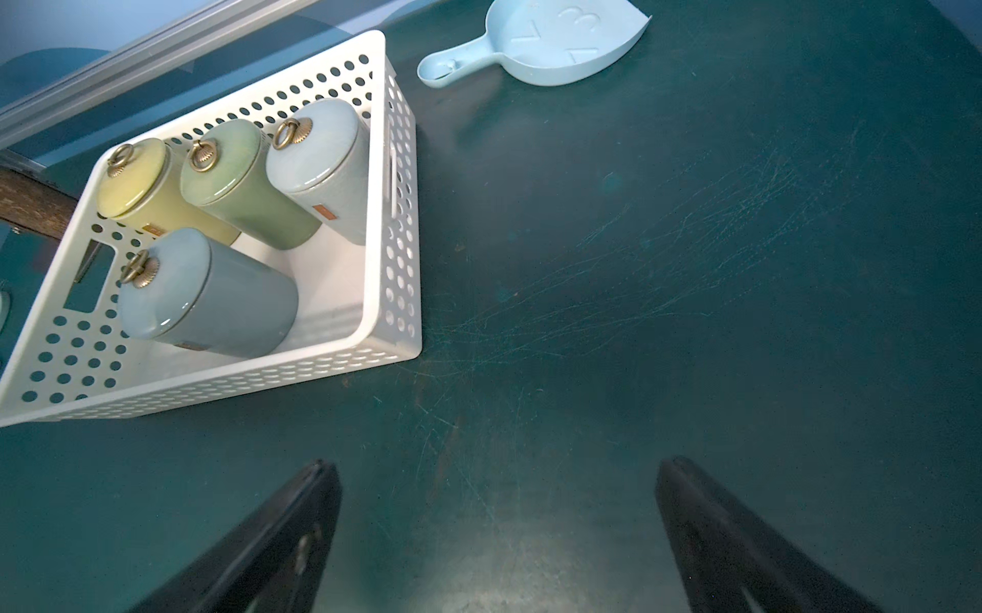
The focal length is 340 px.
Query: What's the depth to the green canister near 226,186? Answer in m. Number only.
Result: 0.276
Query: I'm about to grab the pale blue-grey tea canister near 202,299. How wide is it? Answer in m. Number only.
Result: 0.079
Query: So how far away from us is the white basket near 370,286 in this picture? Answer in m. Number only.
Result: 0.208
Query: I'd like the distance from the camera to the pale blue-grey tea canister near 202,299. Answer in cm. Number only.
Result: 24.8
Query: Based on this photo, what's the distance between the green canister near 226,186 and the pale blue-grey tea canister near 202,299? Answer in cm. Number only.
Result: 8.9
